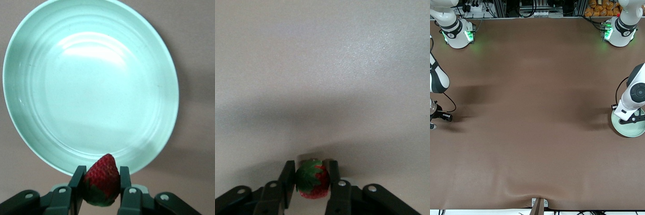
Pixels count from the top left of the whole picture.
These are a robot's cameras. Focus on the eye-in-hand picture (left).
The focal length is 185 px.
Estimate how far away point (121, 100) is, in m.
0.21
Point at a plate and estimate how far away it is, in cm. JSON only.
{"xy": [91, 83], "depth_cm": 21.1}
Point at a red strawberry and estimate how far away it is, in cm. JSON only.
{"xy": [101, 180], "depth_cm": 13.2}
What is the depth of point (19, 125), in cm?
22.8
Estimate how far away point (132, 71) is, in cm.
19.5
